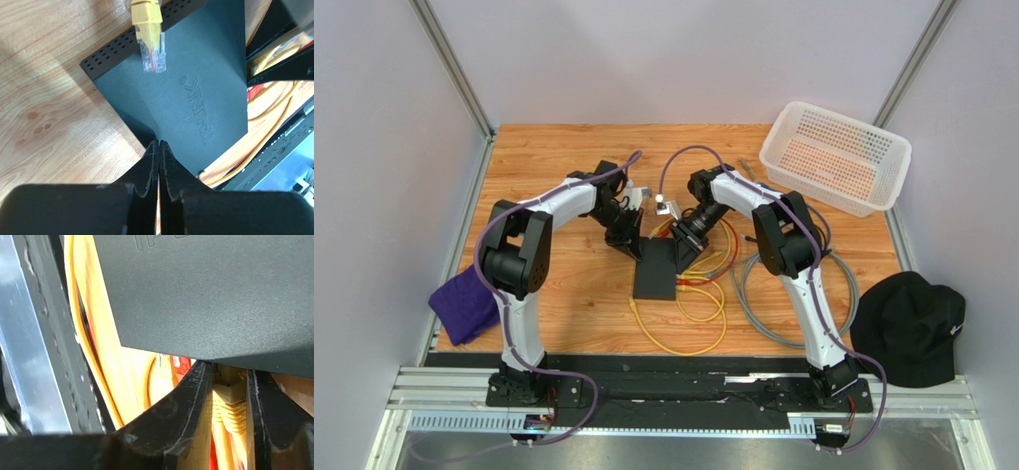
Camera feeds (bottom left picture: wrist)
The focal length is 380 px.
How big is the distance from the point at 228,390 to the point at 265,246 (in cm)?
6.1

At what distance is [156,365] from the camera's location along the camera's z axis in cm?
23.5

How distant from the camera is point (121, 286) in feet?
0.577

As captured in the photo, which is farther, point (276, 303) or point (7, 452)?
point (276, 303)

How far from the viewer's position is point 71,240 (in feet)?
0.969

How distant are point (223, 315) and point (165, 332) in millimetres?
40

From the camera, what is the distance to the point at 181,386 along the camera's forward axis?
0.373 ft

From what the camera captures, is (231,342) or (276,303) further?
(231,342)

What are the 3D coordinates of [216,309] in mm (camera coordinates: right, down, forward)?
(19, -14, 119)

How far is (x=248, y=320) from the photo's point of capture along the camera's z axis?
10.7 cm

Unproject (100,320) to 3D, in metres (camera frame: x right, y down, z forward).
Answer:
(-0.041, -0.025, 0.298)

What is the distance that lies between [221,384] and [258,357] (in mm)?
33

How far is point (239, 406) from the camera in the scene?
14.0 centimetres

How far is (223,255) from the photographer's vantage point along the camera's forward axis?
10.8 centimetres

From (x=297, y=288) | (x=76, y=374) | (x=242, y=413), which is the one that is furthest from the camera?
(x=76, y=374)

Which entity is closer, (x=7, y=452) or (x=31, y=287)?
(x=7, y=452)

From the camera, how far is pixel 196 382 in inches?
4.60

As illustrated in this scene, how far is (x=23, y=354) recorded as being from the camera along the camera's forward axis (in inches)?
24.20

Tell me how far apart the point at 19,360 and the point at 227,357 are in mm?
600

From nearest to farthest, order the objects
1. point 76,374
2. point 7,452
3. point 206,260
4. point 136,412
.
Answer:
point 7,452
point 206,260
point 136,412
point 76,374

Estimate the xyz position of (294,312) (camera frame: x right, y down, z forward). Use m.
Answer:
(0.035, -0.010, 0.090)

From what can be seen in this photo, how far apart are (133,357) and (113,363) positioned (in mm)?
44

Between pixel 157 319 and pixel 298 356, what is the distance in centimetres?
7.4
